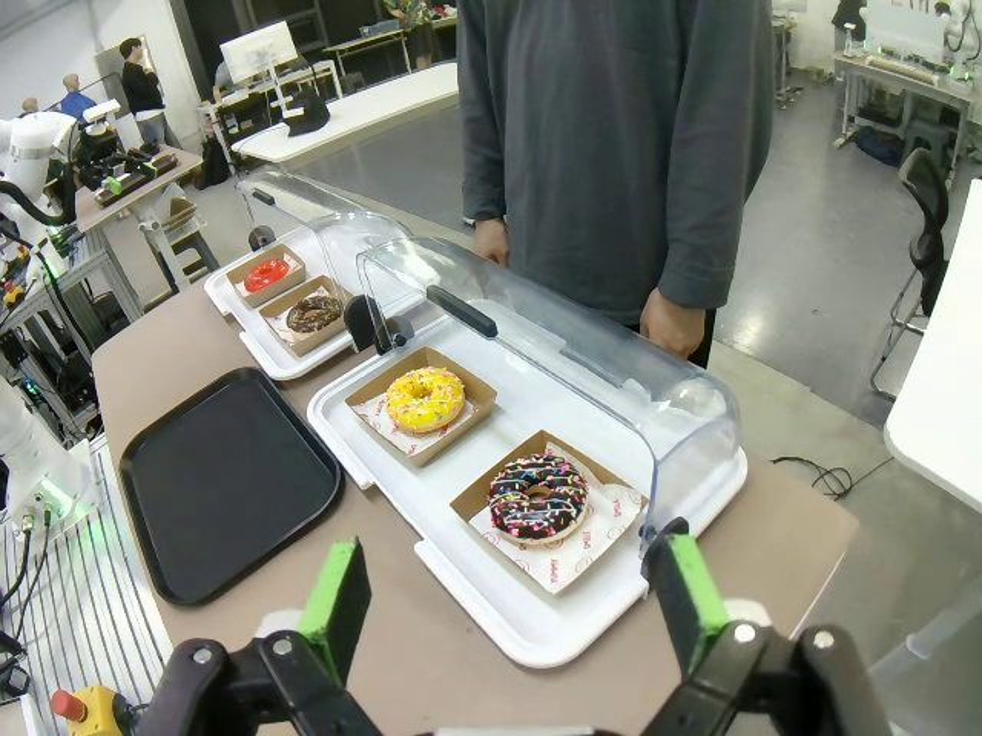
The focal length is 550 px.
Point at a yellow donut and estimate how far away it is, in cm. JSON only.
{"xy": [424, 397], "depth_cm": 64.1}
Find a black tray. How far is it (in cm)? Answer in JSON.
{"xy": [226, 476], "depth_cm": 64.0}
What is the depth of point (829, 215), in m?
2.499
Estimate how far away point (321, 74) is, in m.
4.019
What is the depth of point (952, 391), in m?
0.531
